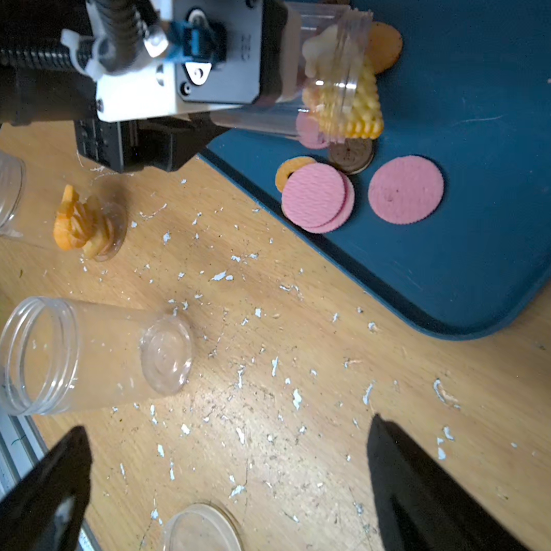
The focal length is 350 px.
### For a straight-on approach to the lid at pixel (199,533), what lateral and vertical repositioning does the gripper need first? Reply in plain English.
The planar move that aligns the end effector with the lid at pixel (199,533) is 1.9 centimetres left and 19.2 centimetres down.

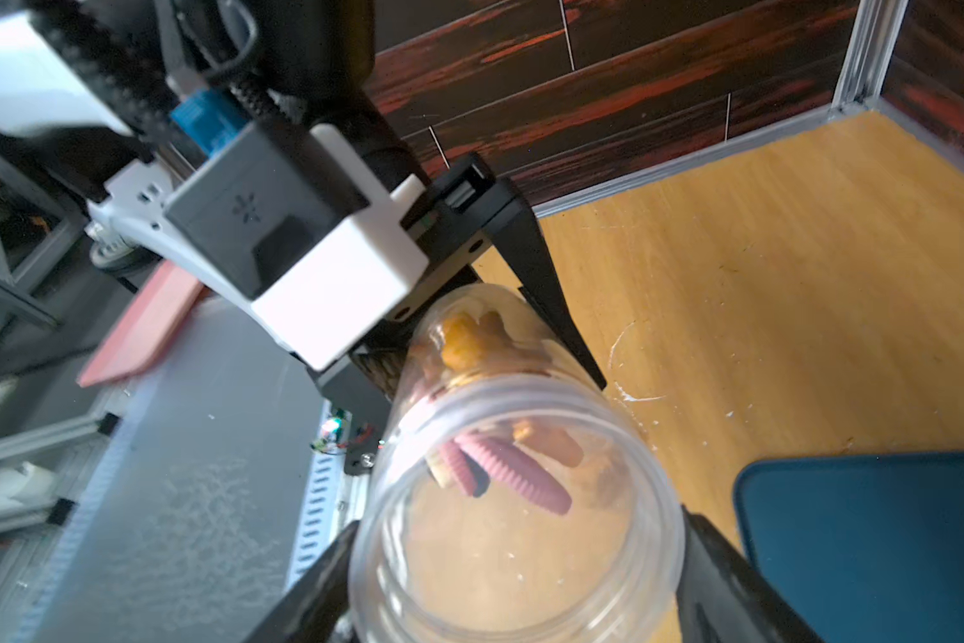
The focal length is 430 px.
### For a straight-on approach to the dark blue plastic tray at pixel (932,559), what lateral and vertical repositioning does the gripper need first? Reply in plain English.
The planar move that aligns the end effector with the dark blue plastic tray at pixel (932,559) is 30.3 centimetres right and 21.4 centimetres down.

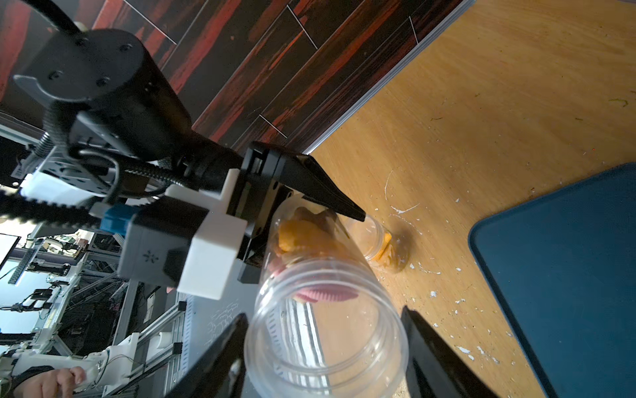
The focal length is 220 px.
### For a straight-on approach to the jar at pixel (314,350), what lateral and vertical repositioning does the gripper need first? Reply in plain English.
The planar move that aligns the end effector with the jar at pixel (314,350) is 0.4 centimetres left and 0.4 centimetres down.

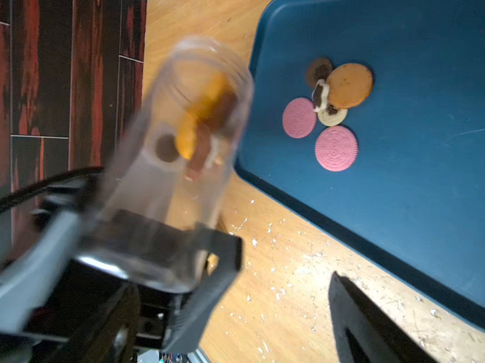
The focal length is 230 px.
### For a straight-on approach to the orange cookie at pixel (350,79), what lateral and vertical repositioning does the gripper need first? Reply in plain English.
The planar move that aligns the end effector with the orange cookie at pixel (350,79) is 10.9 centimetres right and 5.1 centimetres up.

